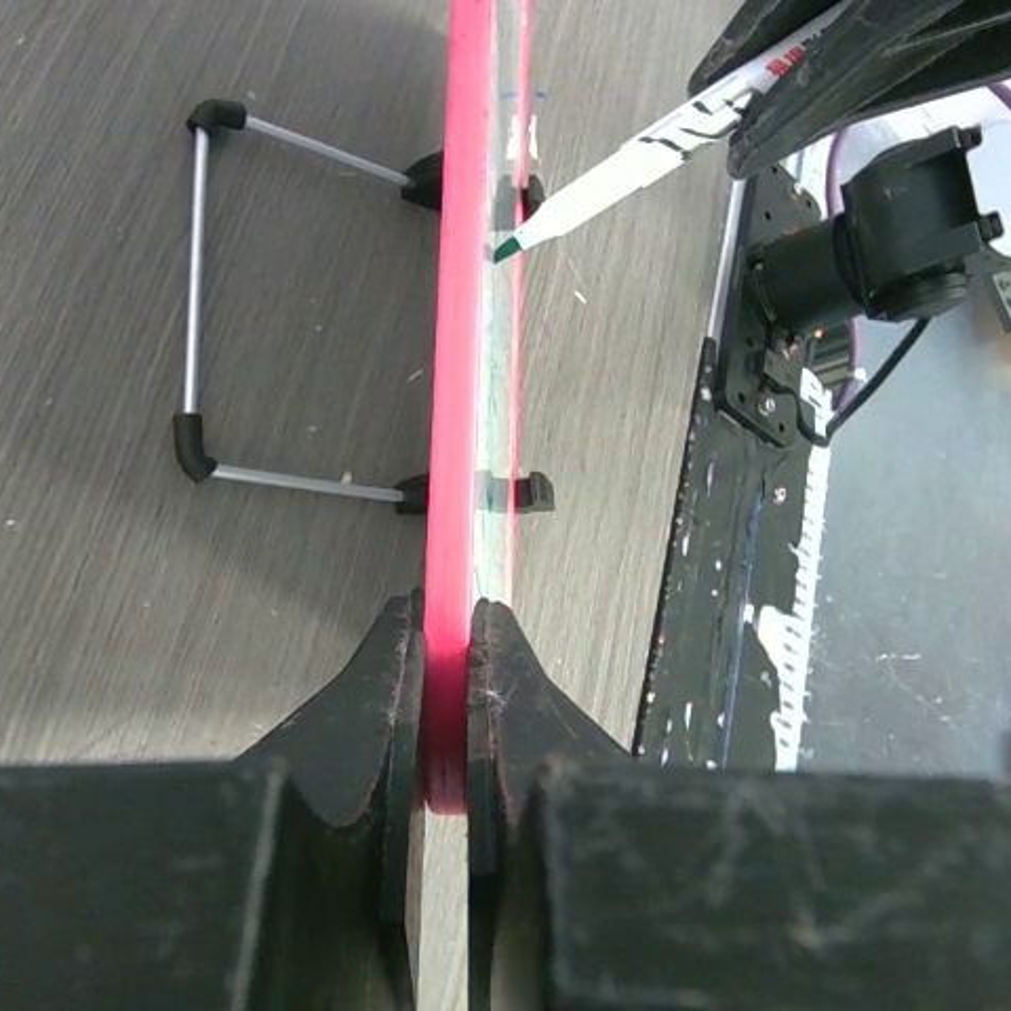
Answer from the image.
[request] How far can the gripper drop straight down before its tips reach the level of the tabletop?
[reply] approximately 8.0 in
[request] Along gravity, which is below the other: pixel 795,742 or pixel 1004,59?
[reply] pixel 795,742
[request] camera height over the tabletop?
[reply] approximately 12.9 in
